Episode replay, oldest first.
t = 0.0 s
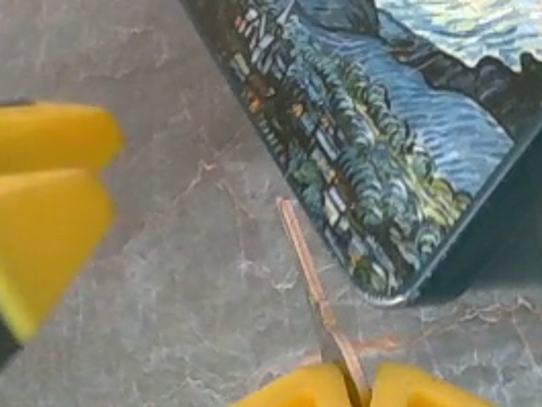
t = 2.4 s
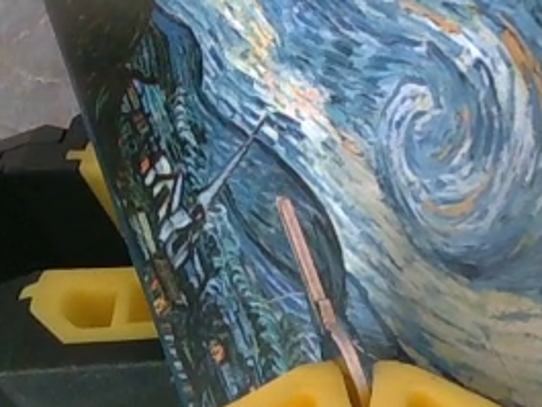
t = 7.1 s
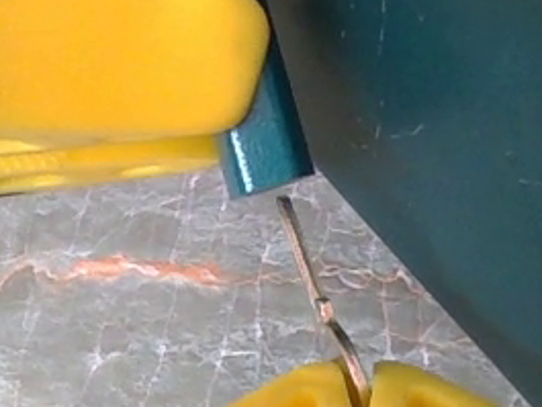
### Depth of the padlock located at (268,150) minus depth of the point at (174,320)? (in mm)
-118 millimeters

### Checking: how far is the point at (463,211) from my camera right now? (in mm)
95 millimeters

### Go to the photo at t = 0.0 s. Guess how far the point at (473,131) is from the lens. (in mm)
141 millimeters

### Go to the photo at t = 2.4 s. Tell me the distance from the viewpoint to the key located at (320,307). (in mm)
107 millimeters

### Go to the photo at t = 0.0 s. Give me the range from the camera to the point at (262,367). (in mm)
315 millimeters

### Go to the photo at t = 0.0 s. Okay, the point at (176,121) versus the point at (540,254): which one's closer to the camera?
the point at (540,254)

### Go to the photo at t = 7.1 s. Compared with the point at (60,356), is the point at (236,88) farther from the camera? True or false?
false

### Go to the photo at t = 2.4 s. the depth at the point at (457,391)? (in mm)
84 millimeters

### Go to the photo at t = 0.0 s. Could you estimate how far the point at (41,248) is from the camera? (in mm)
189 millimeters

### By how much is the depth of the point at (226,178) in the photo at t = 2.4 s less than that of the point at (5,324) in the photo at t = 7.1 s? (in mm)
122 millimeters

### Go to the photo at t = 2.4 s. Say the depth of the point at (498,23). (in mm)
86 millimeters

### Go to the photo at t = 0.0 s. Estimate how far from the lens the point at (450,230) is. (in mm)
145 millimeters

